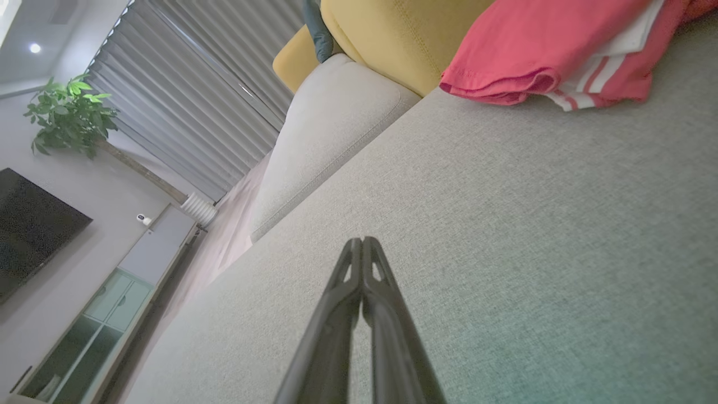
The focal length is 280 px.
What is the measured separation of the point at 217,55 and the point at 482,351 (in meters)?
4.04

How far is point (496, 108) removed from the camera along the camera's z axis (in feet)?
0.81

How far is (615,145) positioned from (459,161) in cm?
10.2

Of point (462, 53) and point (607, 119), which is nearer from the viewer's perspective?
point (607, 119)

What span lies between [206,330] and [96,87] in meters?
4.38

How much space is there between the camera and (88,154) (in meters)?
2.78

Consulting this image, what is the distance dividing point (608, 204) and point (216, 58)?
403.0 cm

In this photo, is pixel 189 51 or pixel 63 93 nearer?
pixel 63 93

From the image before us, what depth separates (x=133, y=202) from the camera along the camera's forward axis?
292.0cm

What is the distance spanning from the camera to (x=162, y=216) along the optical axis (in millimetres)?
2797

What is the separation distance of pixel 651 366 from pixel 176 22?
4215 mm

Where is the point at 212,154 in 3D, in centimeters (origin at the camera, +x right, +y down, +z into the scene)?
(-201.6, -96.8, 378.1)

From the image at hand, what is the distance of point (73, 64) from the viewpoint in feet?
9.45

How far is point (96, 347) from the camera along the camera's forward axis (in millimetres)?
1873

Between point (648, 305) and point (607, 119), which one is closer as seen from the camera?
point (648, 305)

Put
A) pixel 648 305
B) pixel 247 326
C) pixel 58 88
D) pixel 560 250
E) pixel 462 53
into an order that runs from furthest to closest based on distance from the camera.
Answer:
1. pixel 58 88
2. pixel 247 326
3. pixel 462 53
4. pixel 560 250
5. pixel 648 305

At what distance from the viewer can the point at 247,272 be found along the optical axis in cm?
41.0

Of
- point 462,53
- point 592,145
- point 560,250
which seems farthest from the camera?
point 462,53

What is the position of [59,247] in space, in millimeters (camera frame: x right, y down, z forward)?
(-2362, 180, 2070)

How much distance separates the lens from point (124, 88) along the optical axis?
10.466ft

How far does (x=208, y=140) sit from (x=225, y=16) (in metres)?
1.47

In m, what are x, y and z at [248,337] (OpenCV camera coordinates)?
(-0.117, 0.119, 0.289)

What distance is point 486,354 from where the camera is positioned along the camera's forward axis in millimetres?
140
